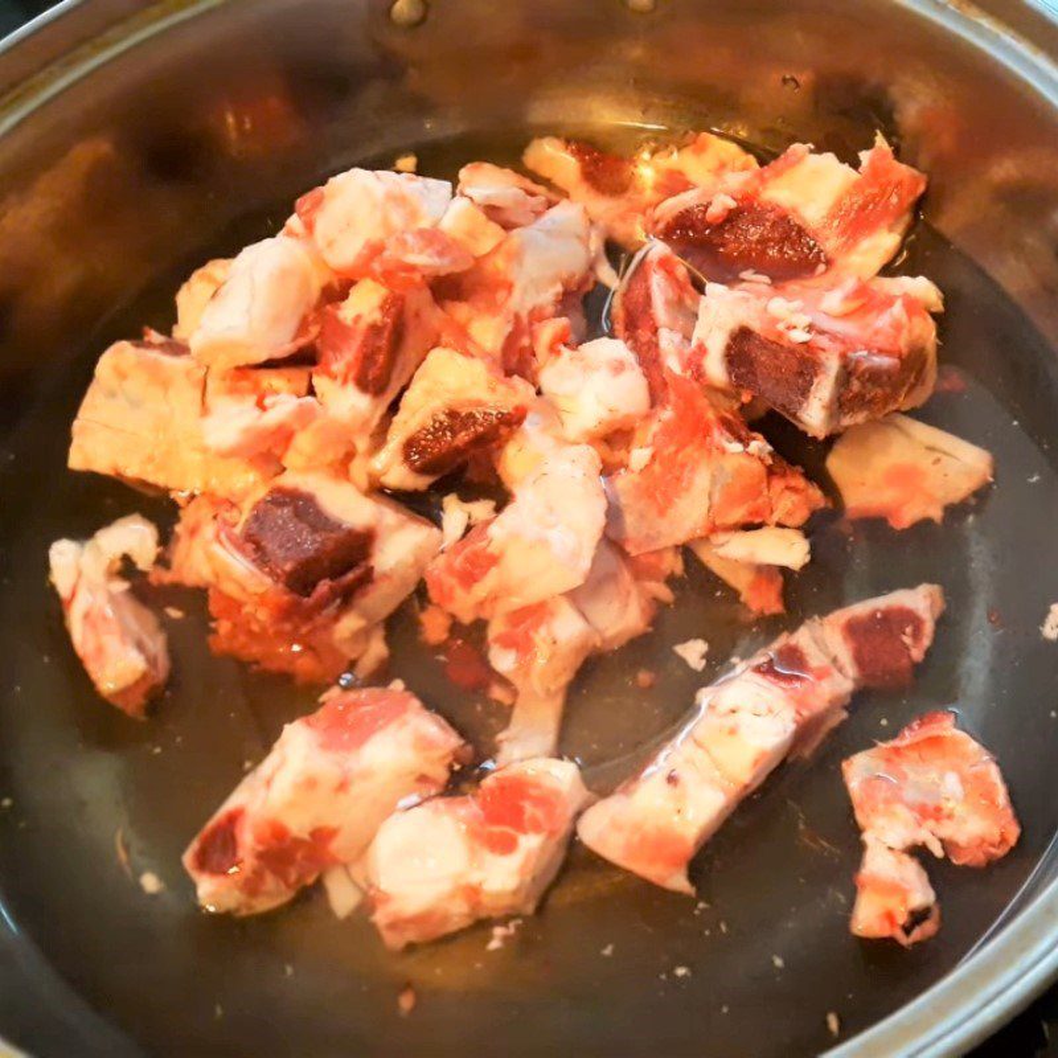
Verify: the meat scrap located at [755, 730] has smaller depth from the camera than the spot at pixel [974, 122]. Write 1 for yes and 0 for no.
1
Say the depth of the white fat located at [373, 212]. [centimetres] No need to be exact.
47 cm
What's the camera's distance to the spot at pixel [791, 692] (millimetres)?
439 mm
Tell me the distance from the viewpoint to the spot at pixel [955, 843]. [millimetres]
425 mm
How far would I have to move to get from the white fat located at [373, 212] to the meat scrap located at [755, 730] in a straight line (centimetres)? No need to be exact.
17 cm
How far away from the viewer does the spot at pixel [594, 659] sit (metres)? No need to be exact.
0.46 m
